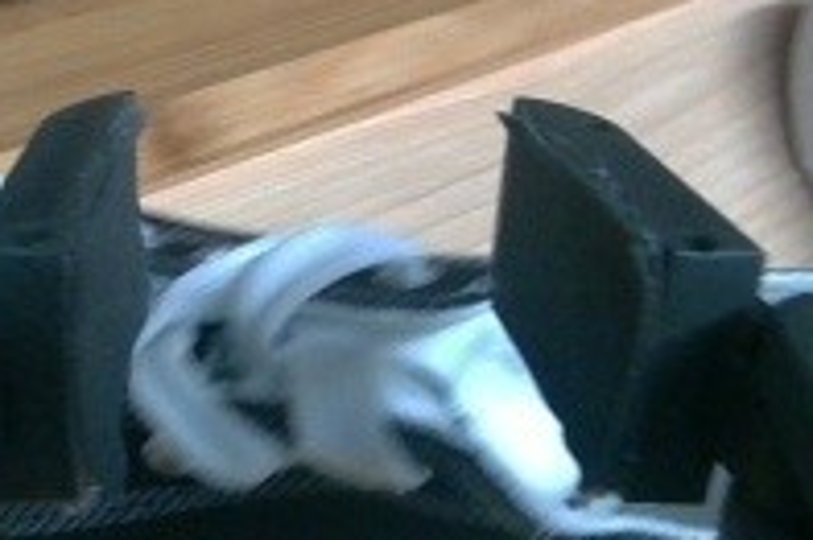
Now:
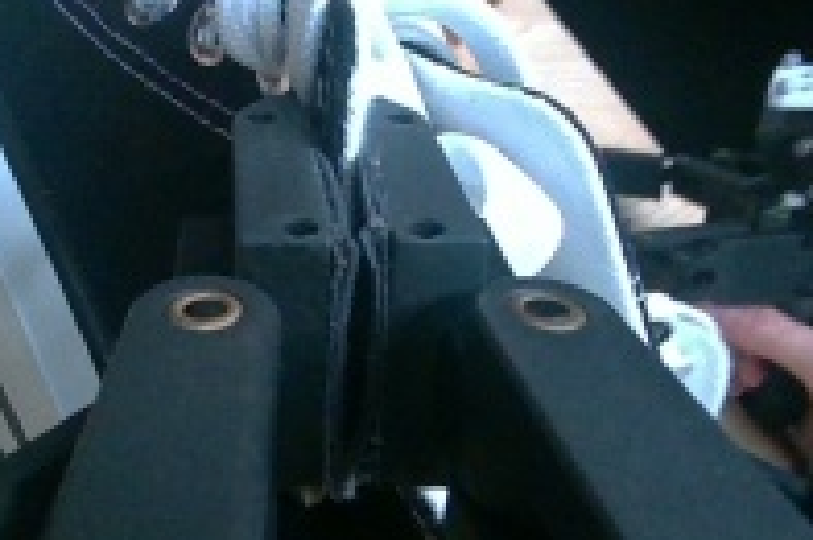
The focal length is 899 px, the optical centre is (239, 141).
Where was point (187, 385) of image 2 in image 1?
on the gripper
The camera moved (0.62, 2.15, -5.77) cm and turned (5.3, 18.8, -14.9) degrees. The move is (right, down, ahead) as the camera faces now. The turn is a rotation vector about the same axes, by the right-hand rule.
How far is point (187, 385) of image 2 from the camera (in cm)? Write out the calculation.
In image 1: it moves with the camera, so can't triangulate
Estimated depth ≈ 6.5 cm
